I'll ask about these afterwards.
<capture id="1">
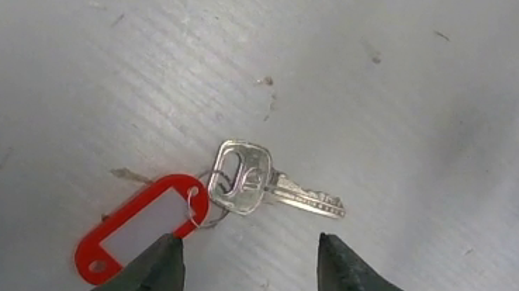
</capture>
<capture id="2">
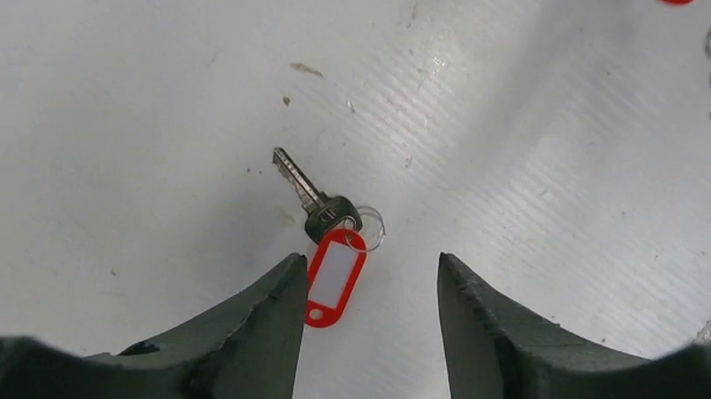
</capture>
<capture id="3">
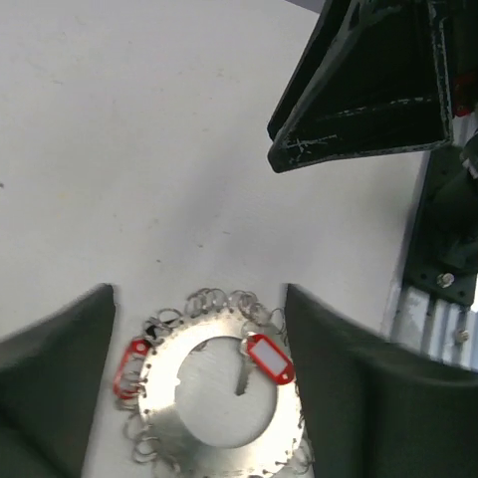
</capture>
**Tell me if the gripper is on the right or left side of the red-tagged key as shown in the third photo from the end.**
right

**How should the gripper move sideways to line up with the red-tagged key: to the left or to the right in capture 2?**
left

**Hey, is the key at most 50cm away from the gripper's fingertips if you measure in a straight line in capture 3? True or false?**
true

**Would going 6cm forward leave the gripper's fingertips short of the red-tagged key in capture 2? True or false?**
false

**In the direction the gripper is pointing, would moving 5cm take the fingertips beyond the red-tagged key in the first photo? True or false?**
true

